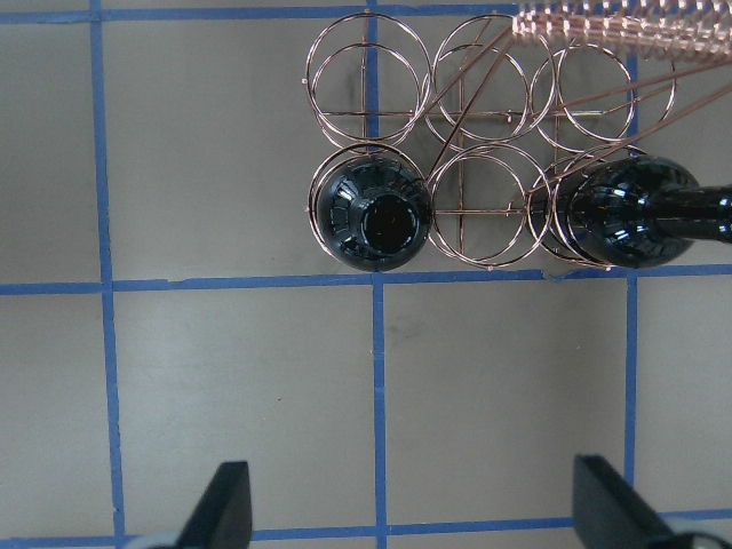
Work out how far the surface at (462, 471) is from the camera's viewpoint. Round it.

50 centimetres.

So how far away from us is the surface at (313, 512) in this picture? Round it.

50 centimetres.

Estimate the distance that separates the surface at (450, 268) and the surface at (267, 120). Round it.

21 centimetres.

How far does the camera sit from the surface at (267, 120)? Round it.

47 centimetres.

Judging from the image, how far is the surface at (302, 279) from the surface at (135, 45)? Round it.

25 centimetres.

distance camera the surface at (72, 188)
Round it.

47 centimetres.

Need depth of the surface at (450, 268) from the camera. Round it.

49 centimetres.

